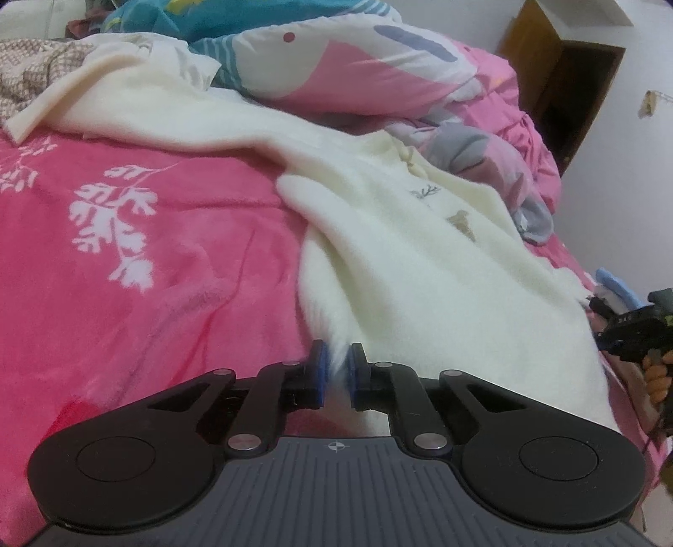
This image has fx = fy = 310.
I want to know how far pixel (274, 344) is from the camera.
I'd estimate 164 millimeters.
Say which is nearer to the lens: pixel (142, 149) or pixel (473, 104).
Pretty sure it's pixel (142, 149).
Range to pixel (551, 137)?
Roughly 1871 millimeters from the viewpoint.
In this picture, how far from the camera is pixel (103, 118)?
It's 243 millimeters away.
